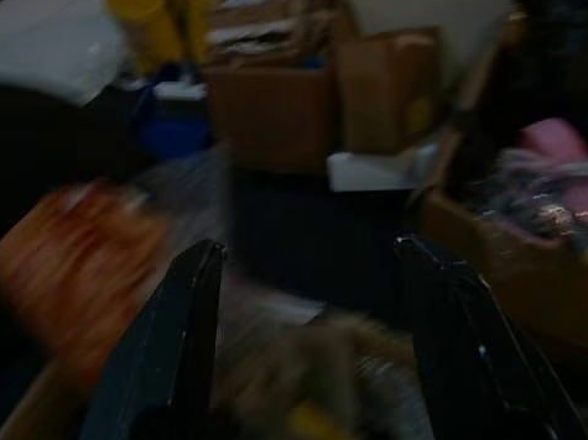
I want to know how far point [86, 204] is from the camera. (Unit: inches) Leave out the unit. 12.9
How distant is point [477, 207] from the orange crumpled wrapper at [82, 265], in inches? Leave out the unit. 19.5
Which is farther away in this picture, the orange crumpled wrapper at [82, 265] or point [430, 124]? point [430, 124]
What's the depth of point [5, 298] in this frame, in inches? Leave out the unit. 13.4
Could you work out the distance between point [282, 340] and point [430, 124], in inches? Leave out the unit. 29.8
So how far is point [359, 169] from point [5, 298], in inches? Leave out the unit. 29.5
